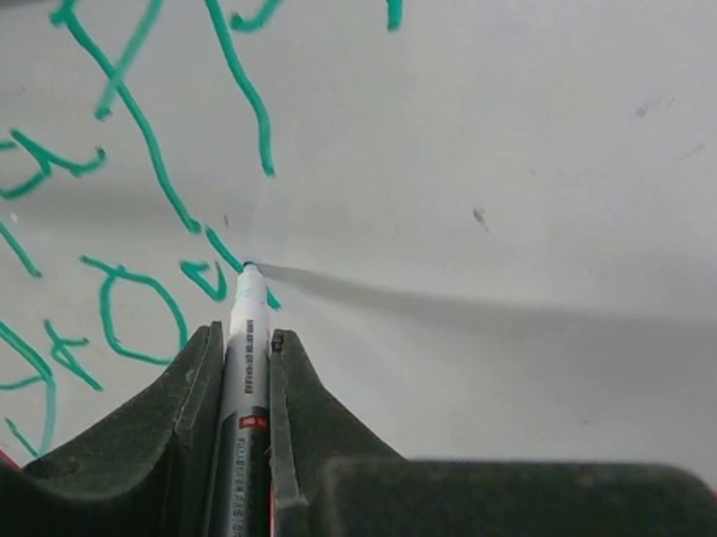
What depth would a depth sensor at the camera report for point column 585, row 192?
~7.0 inches
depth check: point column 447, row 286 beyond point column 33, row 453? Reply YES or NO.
NO
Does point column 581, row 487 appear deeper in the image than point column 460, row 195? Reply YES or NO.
NO
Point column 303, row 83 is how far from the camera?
~6.3 inches
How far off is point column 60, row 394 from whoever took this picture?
~9.1 inches
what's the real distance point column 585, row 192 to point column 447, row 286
~1.7 inches
